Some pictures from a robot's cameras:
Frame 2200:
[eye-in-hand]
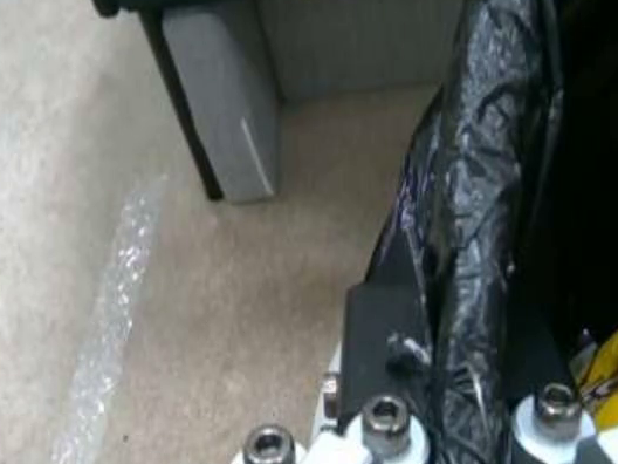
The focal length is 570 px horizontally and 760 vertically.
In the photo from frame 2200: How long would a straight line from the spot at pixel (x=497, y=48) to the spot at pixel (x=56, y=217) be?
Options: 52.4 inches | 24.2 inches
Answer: 24.2 inches
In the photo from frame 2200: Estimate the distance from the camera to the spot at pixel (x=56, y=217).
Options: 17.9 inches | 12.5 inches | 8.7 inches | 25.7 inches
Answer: 25.7 inches
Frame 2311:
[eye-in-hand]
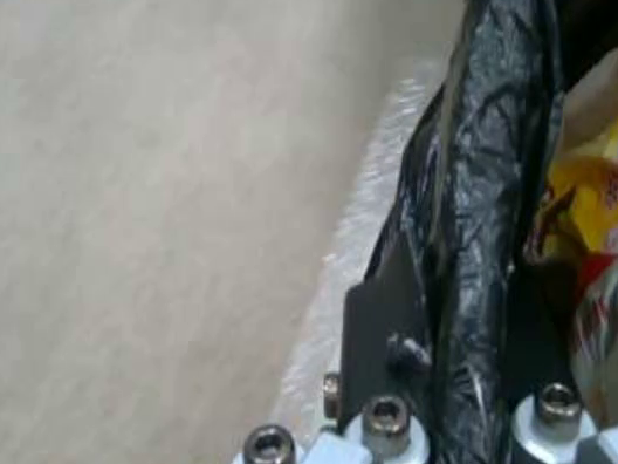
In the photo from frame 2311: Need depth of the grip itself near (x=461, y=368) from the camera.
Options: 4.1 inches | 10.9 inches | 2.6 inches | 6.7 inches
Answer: 4.1 inches
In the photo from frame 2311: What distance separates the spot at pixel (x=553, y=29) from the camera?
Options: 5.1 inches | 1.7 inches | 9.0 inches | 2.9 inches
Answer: 5.1 inches
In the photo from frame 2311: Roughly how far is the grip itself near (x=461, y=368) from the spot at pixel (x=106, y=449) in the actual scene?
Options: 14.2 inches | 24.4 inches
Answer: 14.2 inches
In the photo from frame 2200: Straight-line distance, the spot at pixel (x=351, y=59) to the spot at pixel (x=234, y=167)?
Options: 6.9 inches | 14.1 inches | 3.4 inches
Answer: 6.9 inches
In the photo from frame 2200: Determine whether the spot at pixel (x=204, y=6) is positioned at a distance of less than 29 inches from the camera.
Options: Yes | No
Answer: Yes
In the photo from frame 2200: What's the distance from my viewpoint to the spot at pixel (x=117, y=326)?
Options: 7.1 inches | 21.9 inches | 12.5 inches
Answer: 21.9 inches
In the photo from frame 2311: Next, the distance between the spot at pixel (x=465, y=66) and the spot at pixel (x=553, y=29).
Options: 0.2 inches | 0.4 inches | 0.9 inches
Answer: 0.9 inches
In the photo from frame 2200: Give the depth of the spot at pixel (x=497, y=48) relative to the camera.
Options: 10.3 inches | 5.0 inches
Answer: 5.0 inches
